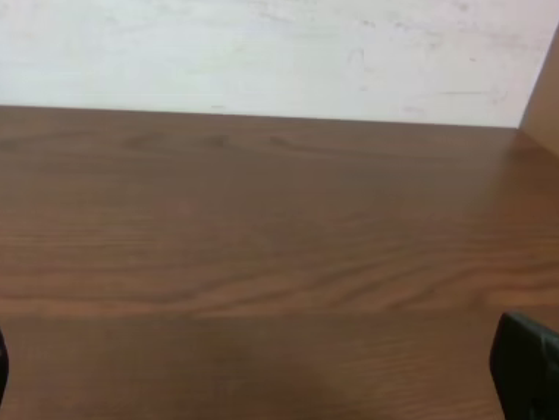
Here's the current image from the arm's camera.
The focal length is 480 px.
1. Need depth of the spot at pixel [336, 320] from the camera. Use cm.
33.3
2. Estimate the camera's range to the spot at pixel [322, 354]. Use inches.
12.1
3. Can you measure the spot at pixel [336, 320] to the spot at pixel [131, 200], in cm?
20.9
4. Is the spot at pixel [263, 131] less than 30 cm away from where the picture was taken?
No
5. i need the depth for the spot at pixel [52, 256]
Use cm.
34.3
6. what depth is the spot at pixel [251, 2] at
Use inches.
21.1
